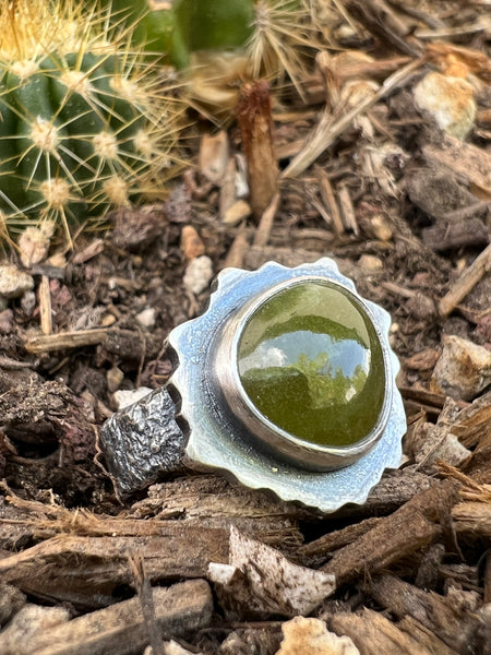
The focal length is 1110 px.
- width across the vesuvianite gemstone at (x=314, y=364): 1.2 cm.
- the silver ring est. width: 2.2 cm.
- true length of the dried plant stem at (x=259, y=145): 1.6 cm.
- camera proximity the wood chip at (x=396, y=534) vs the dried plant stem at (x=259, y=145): The wood chip.
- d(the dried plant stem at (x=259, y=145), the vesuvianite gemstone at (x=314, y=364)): 3.7 cm.
